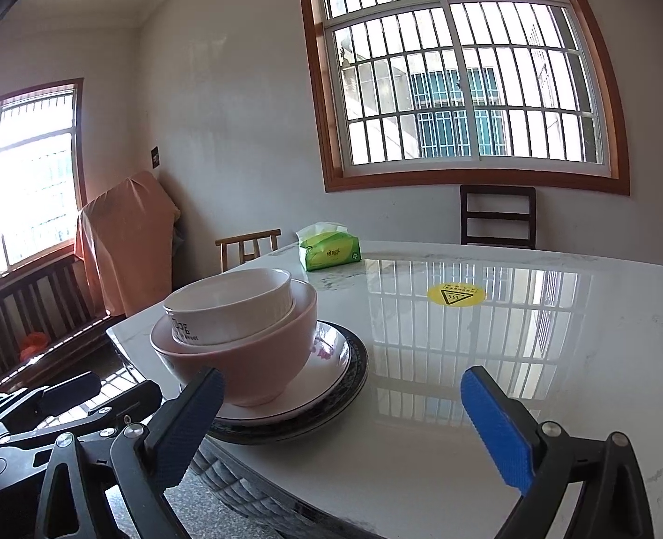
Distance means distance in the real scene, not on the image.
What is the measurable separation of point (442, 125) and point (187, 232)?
2.023 m

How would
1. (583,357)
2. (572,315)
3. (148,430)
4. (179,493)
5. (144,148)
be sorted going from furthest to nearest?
(144,148), (179,493), (572,315), (583,357), (148,430)

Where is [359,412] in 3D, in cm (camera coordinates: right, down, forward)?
(2.3, 12.2, 22.4)

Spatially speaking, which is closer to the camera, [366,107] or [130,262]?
[366,107]

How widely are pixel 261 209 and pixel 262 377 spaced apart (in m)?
1.638

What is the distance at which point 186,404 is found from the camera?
3.09 inches

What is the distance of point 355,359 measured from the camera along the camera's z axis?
252 millimetres

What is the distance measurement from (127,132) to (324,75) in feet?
7.468

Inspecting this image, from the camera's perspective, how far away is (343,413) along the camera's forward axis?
0.742 feet

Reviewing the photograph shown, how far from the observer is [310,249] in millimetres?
630

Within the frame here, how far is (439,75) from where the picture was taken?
114.2cm

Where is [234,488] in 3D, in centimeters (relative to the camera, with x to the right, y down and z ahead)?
(-16.5, 35.6, 35.5)

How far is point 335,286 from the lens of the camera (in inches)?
20.72

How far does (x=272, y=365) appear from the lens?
181 millimetres

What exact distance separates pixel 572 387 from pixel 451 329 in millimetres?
169

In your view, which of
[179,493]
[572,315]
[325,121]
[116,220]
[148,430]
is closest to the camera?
[148,430]

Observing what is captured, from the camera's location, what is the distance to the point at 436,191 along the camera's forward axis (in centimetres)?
116.9

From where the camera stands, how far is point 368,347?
32.2 cm

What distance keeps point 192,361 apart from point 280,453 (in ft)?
0.335

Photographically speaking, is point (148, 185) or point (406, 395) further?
point (148, 185)

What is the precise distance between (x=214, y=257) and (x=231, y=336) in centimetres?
208.6

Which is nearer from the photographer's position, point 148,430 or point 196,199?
point 148,430

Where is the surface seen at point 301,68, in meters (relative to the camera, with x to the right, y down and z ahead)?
(-0.175, -1.093, 1.282)
